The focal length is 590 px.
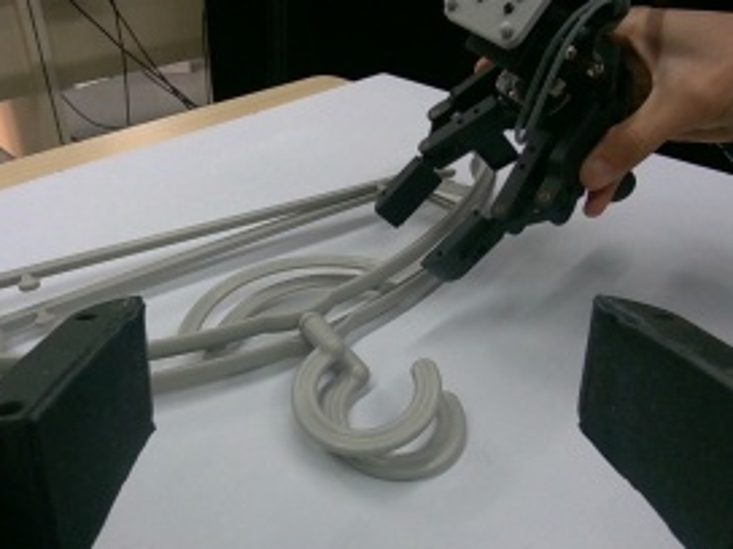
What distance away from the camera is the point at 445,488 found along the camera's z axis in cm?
24.1

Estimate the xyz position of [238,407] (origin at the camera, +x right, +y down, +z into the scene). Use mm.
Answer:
(-59, 62, 266)

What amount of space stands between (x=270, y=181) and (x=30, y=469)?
1.333 ft

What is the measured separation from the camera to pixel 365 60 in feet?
4.473

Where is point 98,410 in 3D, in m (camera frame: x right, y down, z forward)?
(-0.037, 0.019, 0.076)

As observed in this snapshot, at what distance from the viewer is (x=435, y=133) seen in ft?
1.121

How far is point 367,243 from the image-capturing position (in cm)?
38.9

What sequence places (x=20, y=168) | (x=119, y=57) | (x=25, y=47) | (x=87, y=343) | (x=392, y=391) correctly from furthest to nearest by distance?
1. (x=119, y=57)
2. (x=25, y=47)
3. (x=20, y=168)
4. (x=392, y=391)
5. (x=87, y=343)

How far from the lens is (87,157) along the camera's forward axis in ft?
1.677

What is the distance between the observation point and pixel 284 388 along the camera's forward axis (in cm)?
27.8

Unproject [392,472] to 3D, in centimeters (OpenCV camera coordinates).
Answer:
(1.0, 8.2, 24.1)

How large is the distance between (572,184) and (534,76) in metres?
0.054

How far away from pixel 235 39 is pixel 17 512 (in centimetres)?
157.4

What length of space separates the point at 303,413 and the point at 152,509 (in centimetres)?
7.1

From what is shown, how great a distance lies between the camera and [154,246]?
0.345m

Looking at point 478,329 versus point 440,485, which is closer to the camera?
point 440,485

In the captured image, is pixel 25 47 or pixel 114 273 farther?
pixel 25 47

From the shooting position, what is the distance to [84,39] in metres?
1.548

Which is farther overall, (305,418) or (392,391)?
(392,391)

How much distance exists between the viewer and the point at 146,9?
5.333 feet

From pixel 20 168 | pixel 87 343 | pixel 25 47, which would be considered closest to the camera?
pixel 87 343

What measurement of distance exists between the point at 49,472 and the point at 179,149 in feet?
1.537

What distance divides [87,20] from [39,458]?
5.821ft
